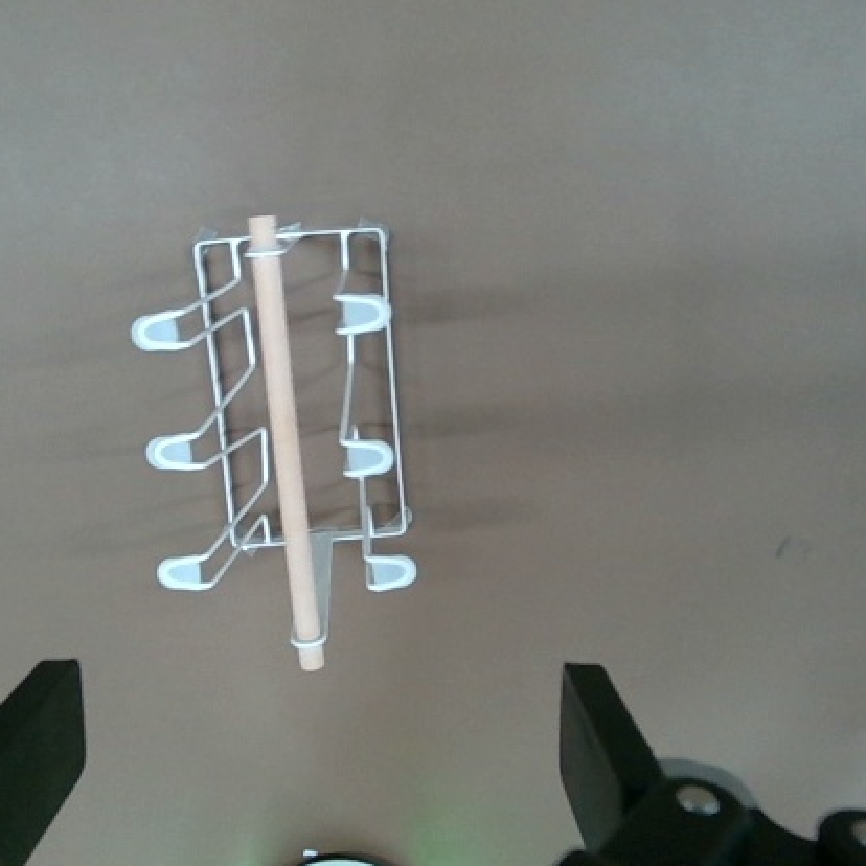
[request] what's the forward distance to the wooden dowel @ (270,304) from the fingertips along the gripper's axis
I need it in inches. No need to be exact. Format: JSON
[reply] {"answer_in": 10}
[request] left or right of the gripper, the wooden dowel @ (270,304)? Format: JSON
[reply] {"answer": "left"}
